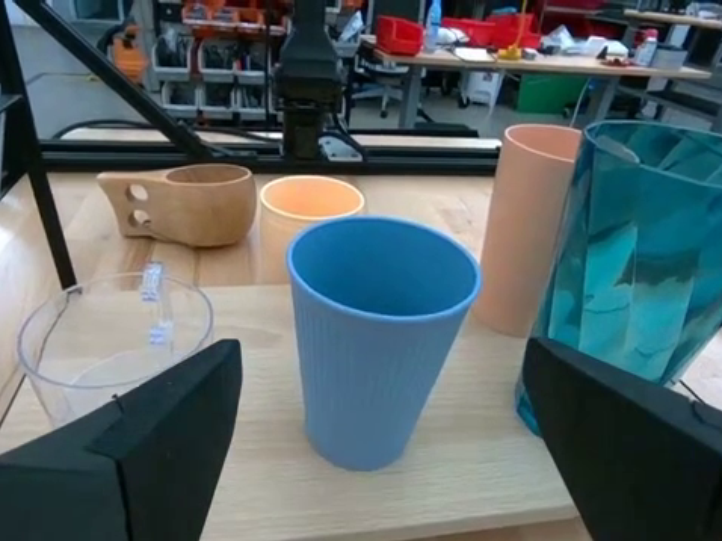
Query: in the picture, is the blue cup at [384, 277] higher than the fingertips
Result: yes
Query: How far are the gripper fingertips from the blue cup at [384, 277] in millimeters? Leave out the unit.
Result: 142
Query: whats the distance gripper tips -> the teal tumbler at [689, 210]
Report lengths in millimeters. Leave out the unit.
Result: 139
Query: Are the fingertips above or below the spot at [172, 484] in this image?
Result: above
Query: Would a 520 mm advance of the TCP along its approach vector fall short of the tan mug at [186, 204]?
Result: no
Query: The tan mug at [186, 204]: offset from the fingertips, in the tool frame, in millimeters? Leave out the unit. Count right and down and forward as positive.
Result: (-152, 45, 357)
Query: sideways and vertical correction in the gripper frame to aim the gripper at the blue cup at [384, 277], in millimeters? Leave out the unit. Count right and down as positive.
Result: (14, 34)
